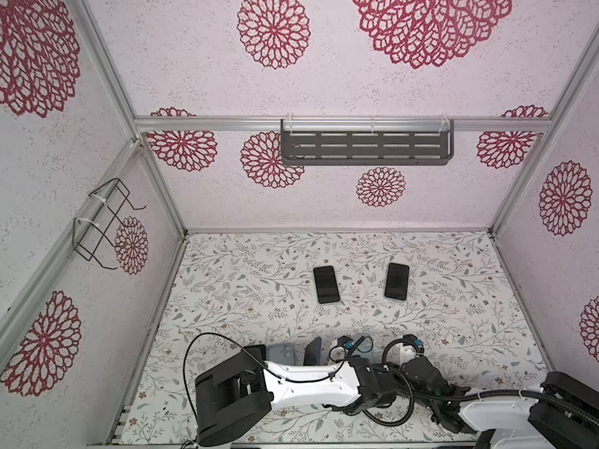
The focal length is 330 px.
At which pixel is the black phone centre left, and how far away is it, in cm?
(326, 287), 106.9 cm
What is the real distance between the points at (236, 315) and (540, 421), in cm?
79.5
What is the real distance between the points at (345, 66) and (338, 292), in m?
0.634
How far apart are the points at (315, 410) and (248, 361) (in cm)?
44.9
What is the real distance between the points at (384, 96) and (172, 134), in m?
0.621
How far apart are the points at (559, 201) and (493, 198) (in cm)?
24.0
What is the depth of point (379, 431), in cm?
81.1
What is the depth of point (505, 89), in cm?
89.2
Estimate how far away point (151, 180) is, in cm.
106.0
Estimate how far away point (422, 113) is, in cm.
94.4
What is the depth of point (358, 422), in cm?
82.3
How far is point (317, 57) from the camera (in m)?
0.825
